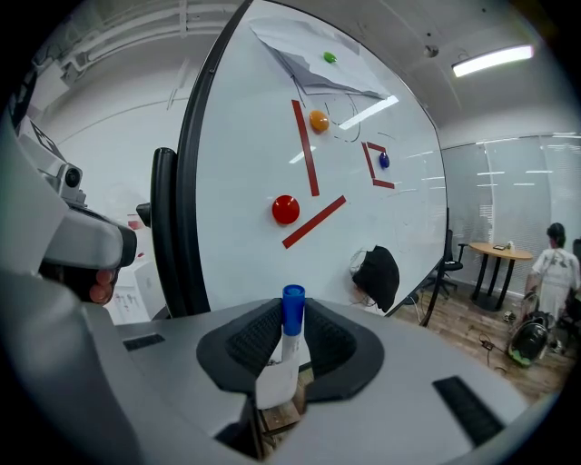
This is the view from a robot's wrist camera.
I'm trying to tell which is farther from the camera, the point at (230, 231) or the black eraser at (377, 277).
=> black eraser at (377, 277)
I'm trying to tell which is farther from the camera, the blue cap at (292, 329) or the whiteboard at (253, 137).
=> whiteboard
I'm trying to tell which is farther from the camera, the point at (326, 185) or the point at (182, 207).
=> point at (326, 185)
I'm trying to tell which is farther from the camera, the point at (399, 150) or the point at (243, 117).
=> point at (399, 150)
